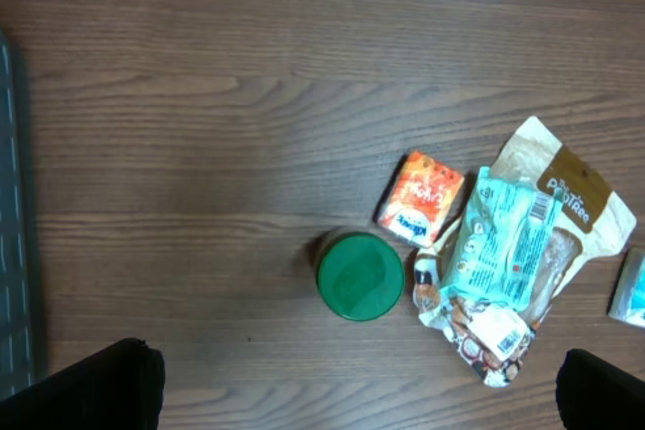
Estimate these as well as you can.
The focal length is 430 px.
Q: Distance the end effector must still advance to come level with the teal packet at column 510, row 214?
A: about 0.265 m
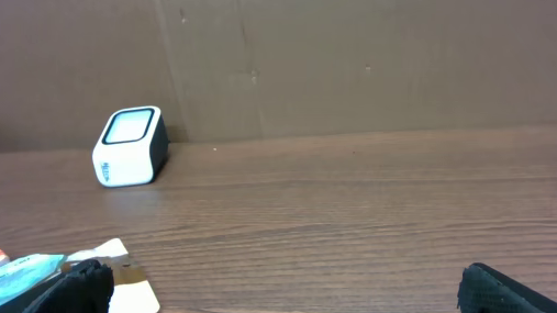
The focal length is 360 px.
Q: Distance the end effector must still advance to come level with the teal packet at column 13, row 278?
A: about 0.166 m
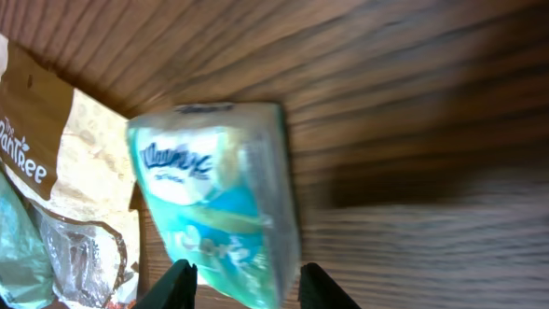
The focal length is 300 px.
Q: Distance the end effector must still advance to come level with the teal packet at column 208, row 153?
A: about 0.010 m
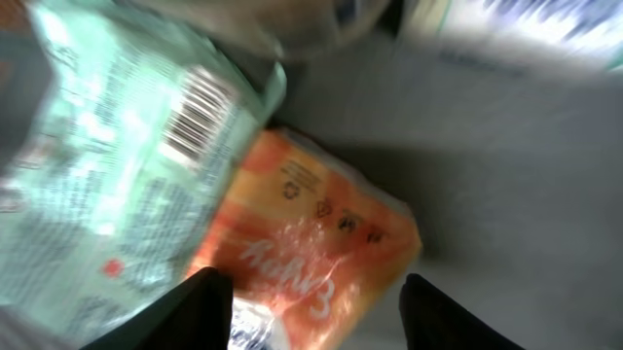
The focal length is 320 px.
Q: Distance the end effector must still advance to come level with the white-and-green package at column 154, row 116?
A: about 0.023 m
